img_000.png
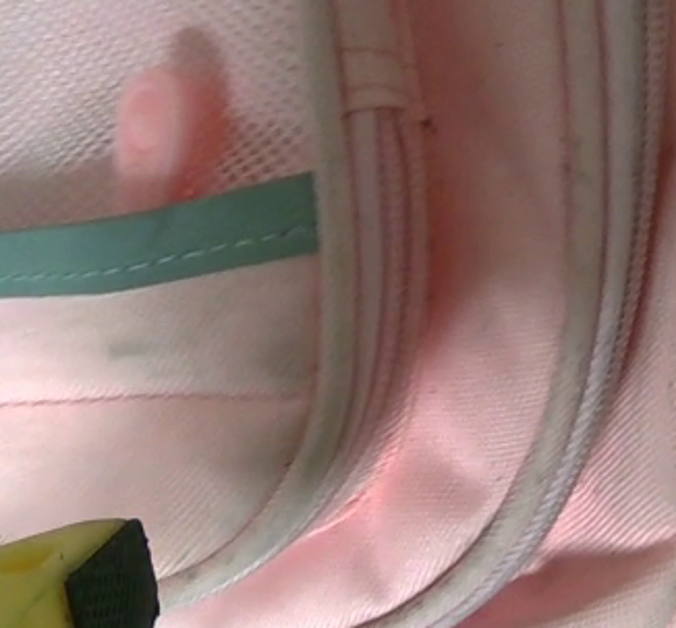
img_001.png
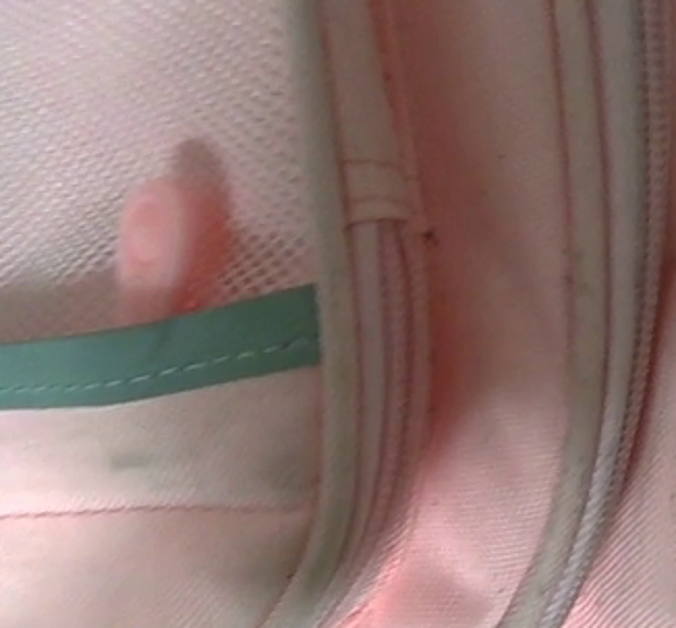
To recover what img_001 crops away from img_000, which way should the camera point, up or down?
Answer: Down.
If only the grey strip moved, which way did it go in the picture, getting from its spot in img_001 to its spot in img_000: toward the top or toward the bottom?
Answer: Toward the top.
